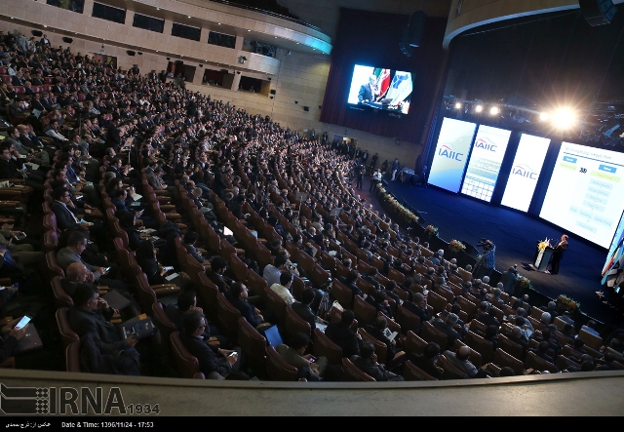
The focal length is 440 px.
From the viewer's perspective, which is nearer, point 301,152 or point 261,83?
point 301,152

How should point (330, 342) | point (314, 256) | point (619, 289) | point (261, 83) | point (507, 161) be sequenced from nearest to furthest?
point (330, 342) → point (314, 256) → point (619, 289) → point (507, 161) → point (261, 83)

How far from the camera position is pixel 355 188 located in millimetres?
19344

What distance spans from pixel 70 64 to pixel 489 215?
15788mm

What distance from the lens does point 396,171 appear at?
70.0 ft

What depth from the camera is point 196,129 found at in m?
14.5

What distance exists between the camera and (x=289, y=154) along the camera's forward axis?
16625 mm

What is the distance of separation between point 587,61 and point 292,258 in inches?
435

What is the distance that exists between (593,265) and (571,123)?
13.3 feet

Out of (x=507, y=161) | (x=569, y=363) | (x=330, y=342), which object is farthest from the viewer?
(x=507, y=161)

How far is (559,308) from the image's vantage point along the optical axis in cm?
880

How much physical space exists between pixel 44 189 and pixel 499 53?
1579cm

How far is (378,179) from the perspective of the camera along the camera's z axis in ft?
63.4

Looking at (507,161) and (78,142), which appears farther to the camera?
(507,161)

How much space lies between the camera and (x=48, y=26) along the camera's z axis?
1906cm

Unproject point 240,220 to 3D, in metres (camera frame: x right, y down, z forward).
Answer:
(-1.26, 0.09, 7.79)

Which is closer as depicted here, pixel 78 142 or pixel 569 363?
pixel 569 363

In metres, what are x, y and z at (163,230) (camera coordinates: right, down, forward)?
(-1.99, 0.20, 5.93)

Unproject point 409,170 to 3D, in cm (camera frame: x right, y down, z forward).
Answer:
(467, -218, 2109)

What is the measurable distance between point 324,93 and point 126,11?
11484 millimetres

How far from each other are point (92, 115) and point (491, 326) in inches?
401

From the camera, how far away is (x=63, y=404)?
1247 mm

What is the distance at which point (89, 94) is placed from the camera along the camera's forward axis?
13039mm
